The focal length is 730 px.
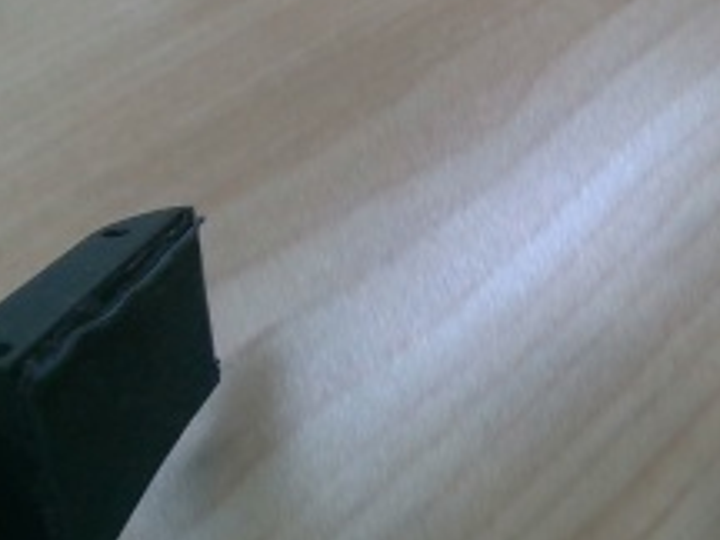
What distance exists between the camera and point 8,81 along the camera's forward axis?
0.144 metres

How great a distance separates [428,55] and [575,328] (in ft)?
0.200

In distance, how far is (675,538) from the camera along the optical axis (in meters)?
0.103

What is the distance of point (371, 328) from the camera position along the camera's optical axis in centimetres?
11.9

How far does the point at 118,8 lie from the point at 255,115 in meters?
0.038

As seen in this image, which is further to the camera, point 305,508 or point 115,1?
point 115,1

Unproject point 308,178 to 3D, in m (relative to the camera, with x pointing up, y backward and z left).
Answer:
(0.016, -0.131, 0.009)

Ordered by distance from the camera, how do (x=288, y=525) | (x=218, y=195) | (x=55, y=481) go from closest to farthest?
(x=55, y=481)
(x=288, y=525)
(x=218, y=195)

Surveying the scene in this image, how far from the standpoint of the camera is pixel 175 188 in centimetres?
13.2

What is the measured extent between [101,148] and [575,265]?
0.283ft

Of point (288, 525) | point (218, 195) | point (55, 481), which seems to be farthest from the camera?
point (218, 195)

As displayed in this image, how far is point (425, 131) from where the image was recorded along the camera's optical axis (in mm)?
133

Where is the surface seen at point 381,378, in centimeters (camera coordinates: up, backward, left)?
(-1.7, -11.6, -0.4)

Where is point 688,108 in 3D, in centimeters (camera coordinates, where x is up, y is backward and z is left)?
(3.1, -13.1, -6.3)

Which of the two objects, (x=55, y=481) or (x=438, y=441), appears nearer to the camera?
(x=55, y=481)

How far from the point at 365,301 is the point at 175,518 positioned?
0.042 metres

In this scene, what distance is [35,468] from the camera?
6.9cm

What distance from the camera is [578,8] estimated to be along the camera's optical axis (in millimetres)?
143

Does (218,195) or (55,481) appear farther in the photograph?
(218,195)

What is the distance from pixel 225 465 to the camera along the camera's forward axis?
0.113m

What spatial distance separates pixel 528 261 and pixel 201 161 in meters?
0.060

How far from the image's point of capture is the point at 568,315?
11.7cm
